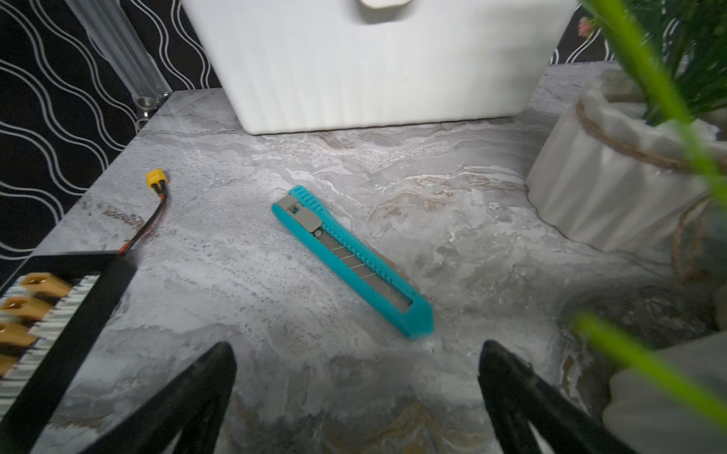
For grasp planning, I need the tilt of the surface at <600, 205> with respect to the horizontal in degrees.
87 deg
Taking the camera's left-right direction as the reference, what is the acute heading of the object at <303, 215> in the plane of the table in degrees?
43 deg
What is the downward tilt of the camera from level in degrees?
52 deg
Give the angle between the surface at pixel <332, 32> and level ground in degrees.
83 deg
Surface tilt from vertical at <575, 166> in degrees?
1 deg
